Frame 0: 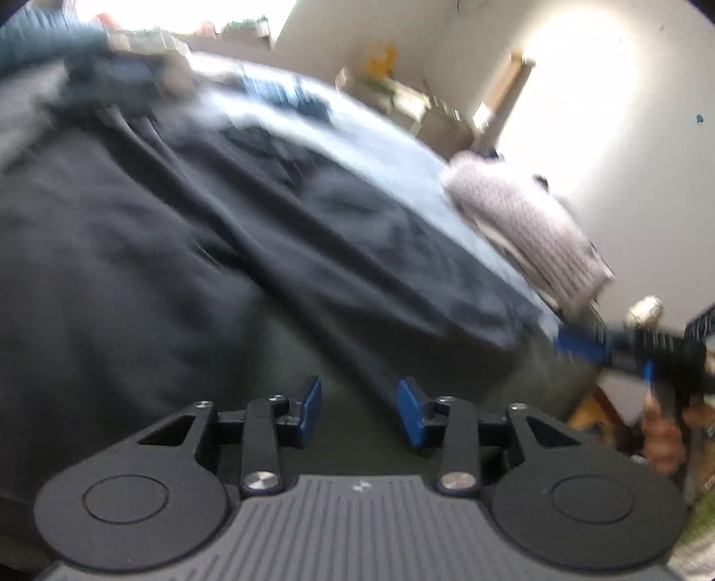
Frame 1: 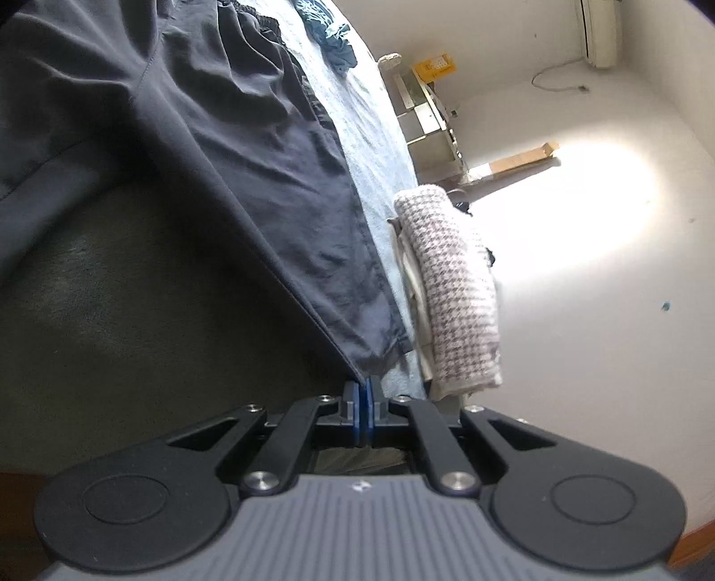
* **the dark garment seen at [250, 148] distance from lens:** 230 mm
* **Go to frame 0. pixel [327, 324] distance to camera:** 226 mm
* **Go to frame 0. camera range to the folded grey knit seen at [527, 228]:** 467 mm
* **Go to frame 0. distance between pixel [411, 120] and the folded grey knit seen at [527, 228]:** 1607 mm
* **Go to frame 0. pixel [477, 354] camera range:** 287 mm
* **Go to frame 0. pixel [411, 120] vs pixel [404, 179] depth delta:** 1136 mm
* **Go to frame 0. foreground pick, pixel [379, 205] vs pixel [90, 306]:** Pixel [90, 306]
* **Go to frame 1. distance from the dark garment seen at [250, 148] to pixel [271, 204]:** 50 mm
